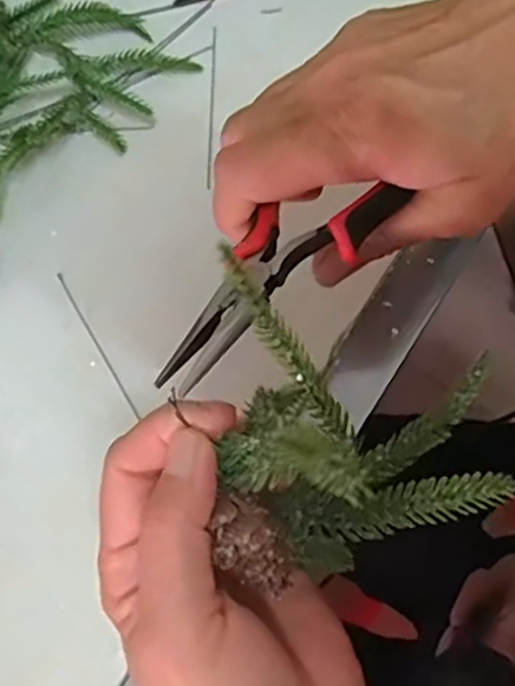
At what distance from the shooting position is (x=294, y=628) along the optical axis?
0.789 ft

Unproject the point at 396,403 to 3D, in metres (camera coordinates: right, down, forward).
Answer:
(0.211, 0.090, 1.080)

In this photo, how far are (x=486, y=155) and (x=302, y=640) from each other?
166 mm

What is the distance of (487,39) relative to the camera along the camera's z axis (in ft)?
0.699

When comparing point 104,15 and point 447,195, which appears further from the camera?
point 104,15

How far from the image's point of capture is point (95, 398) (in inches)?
13.67

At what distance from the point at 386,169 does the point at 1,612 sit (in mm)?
258

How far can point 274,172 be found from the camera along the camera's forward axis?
0.746 feet

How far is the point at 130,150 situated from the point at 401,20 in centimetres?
18.5

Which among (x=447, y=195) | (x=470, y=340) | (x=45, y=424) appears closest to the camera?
(x=447, y=195)

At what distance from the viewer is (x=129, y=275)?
358mm

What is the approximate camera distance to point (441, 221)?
23.0cm

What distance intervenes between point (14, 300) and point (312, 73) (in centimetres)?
20.0

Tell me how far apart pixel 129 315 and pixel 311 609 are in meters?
0.168

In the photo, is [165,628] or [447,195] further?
[447,195]

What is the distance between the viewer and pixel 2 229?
0.370 m

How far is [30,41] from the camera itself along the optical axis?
0.381m

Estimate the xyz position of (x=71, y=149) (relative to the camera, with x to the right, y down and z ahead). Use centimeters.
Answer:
(-10.0, -10.4, 37.8)

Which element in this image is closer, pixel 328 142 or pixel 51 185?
pixel 328 142

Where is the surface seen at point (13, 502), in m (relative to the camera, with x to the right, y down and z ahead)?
(-0.114, 0.074, 0.342)

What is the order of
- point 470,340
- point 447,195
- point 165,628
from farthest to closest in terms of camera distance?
1. point 470,340
2. point 447,195
3. point 165,628

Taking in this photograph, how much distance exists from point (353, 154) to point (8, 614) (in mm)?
254

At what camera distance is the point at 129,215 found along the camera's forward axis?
0.368m
